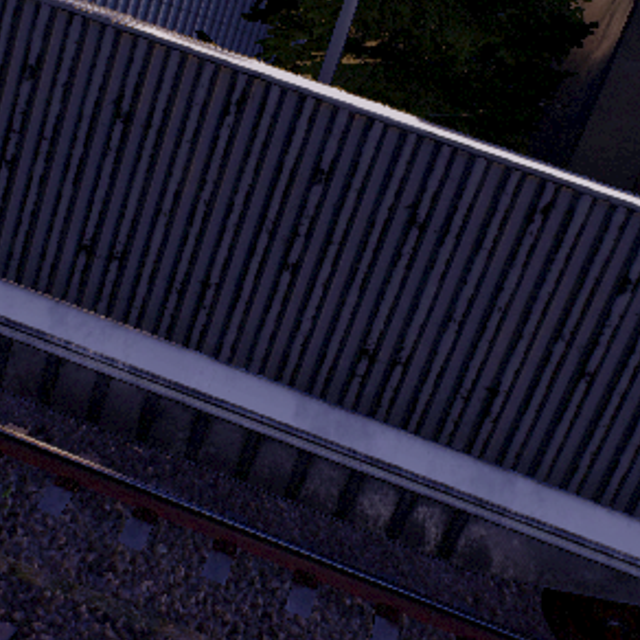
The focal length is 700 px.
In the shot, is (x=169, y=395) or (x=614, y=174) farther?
(x=614, y=174)

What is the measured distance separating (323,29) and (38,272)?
6.58 m

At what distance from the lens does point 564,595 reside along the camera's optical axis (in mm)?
6596

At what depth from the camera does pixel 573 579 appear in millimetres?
6275

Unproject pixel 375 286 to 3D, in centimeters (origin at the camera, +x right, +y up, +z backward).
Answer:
(45, 31, -573)

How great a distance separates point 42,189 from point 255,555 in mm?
3762

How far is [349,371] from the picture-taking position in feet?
19.6

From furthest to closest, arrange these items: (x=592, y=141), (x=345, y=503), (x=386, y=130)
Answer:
(x=592, y=141), (x=345, y=503), (x=386, y=130)

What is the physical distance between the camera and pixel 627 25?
8.84m

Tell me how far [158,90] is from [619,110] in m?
6.64

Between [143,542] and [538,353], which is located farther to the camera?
[143,542]

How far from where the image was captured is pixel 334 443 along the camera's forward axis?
5.98 m

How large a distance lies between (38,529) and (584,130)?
801 cm

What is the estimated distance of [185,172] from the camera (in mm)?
5559

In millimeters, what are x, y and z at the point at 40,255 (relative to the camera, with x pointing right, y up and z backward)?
(-2399, 582, -5940)

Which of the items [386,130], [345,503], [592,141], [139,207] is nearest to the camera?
[386,130]

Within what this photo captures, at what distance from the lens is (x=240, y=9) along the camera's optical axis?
42.1 ft

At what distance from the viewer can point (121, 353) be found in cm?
595

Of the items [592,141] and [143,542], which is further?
[592,141]

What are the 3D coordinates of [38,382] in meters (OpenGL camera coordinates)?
(-2.46, -0.50, -6.22)

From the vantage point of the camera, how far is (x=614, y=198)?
5.27 metres

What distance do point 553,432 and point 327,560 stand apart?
2326 mm

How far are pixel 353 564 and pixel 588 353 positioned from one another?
3.07 metres
